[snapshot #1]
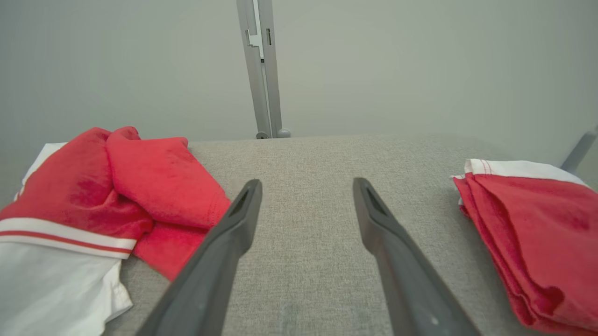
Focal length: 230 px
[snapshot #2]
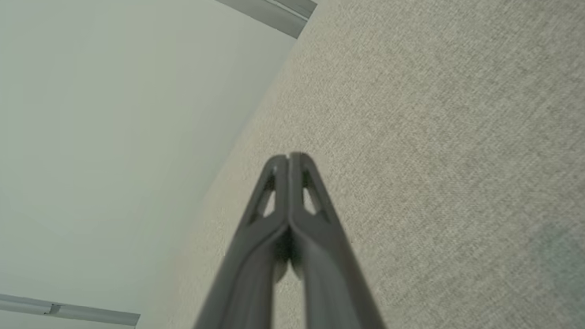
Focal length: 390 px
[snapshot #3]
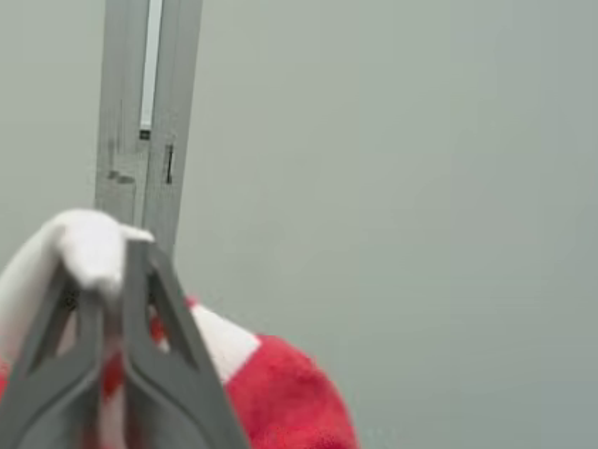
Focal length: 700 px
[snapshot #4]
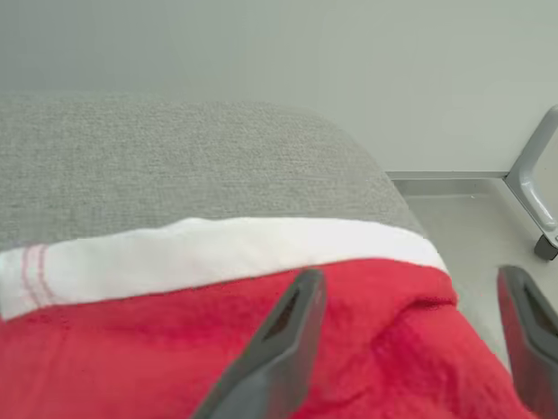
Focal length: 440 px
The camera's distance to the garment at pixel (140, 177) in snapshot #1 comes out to 21.9 centimeters.
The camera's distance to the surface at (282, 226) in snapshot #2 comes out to 8.1 centimeters.
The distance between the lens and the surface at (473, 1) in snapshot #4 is 58.8 centimeters.
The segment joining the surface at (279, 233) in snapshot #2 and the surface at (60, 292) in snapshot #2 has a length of 116.6 centimeters.
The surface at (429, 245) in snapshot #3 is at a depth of 64.8 centimeters.
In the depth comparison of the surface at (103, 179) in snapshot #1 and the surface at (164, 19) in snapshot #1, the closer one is the surface at (103, 179) in snapshot #1.
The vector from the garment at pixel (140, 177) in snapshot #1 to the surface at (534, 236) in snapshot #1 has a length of 33.1 centimeters.
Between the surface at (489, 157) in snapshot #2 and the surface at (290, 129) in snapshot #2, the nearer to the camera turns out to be the surface at (489, 157) in snapshot #2.
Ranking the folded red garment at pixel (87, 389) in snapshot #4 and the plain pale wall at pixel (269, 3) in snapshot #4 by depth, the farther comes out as the plain pale wall.
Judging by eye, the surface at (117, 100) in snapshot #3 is 57.4 centimeters from the camera.
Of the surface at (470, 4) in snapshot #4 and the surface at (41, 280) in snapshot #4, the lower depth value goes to the surface at (41, 280) in snapshot #4.
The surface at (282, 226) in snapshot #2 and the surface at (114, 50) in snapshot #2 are 67.6 centimeters apart.
